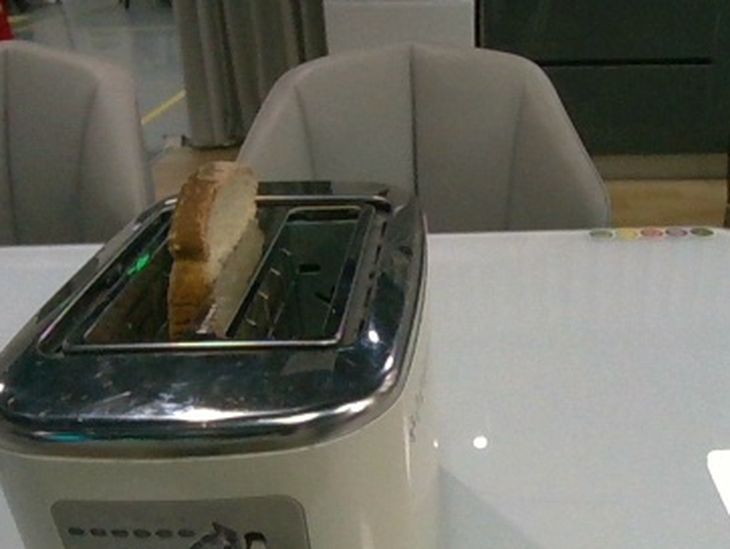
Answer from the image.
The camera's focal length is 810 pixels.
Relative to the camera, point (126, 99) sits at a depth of 107.3 cm.
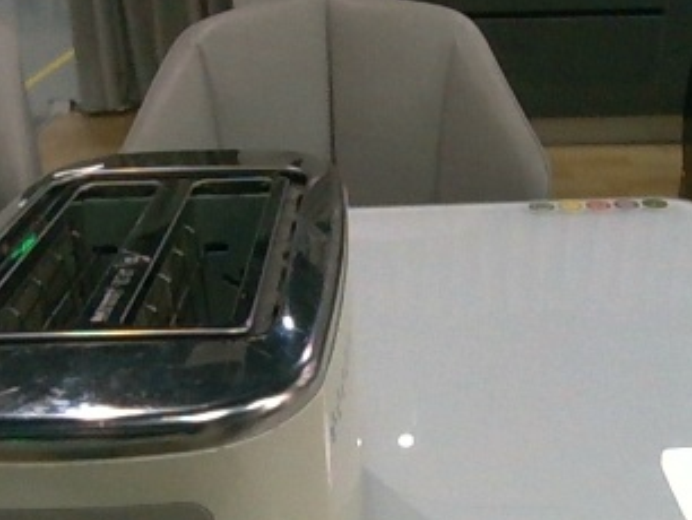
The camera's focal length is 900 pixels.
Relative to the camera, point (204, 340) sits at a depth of 28.2 cm.
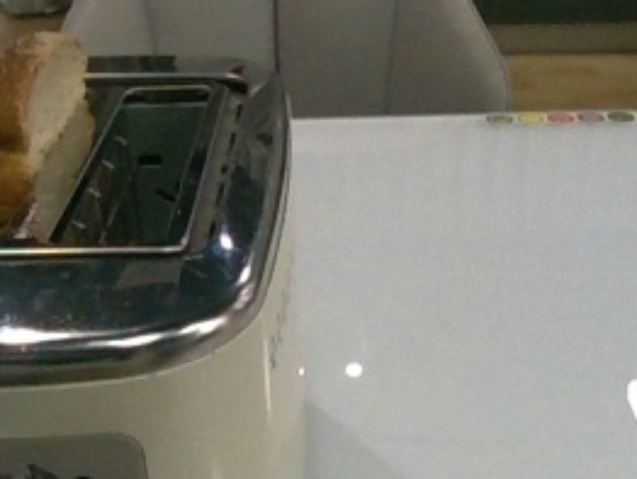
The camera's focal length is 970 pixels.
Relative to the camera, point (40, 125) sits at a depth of 34.5 cm.
